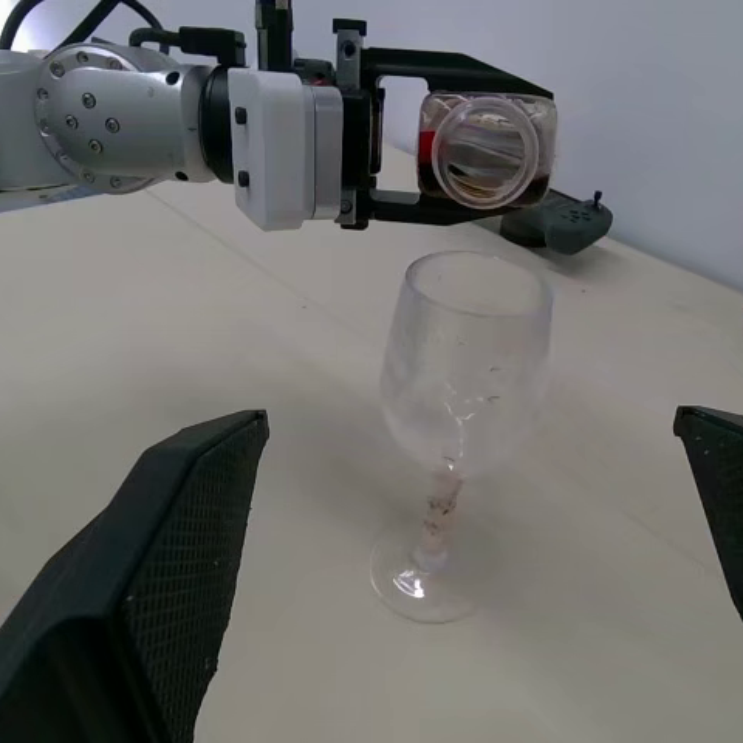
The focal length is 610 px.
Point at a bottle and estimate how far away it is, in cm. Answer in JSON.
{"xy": [486, 143], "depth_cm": 24.6}
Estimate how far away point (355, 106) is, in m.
0.238
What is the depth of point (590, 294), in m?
0.620
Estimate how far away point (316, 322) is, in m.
0.518
